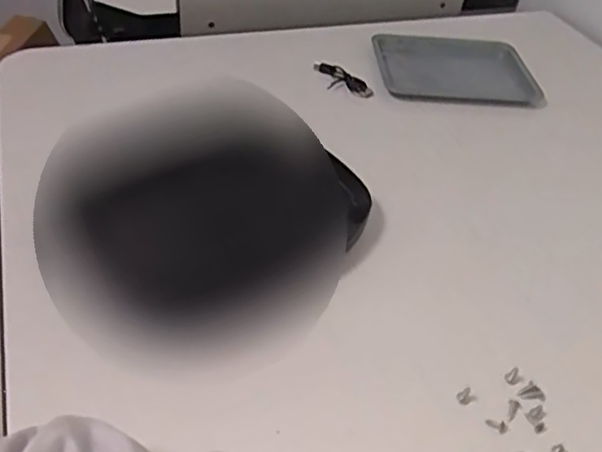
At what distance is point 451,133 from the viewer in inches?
22.49

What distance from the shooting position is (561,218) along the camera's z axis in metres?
0.50

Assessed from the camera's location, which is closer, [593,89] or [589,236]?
[589,236]

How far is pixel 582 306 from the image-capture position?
1.424 feet

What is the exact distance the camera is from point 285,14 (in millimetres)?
715

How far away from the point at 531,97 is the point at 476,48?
0.316 feet

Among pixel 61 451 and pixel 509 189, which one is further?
pixel 509 189

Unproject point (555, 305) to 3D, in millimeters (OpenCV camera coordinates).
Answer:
(179, 56, 432)

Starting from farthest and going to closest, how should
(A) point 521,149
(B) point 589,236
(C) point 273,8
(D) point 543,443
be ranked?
(C) point 273,8 → (A) point 521,149 → (B) point 589,236 → (D) point 543,443

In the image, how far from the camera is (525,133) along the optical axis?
602 mm

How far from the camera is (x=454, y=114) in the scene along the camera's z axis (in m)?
0.60

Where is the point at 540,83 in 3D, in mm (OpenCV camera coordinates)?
(256, -152, 654)

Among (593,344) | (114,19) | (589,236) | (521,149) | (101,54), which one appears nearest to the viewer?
(593,344)

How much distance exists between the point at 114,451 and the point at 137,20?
0.61 meters

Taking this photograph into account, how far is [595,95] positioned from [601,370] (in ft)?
1.14

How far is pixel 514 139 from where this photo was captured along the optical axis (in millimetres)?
588

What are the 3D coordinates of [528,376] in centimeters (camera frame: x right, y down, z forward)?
(14.2, 9.4, 38.3)

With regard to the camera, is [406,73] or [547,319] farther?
[406,73]

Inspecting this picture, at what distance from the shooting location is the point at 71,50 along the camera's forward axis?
0.62 meters

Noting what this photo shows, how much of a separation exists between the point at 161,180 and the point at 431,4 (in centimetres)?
50.4

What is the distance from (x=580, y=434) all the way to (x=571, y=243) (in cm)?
16.4

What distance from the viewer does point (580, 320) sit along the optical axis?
426 millimetres

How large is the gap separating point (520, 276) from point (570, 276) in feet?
0.14
